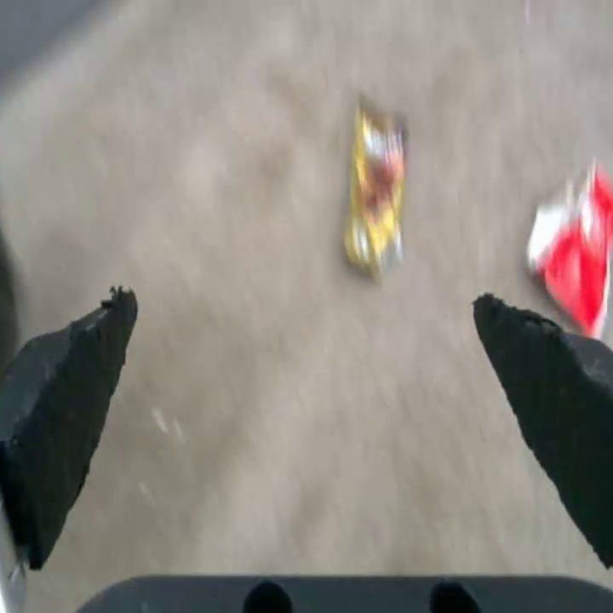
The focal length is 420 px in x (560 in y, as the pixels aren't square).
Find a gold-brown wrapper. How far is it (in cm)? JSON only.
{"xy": [375, 198], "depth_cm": 50.6}
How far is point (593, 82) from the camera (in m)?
0.604
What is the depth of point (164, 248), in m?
0.495
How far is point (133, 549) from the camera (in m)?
0.367
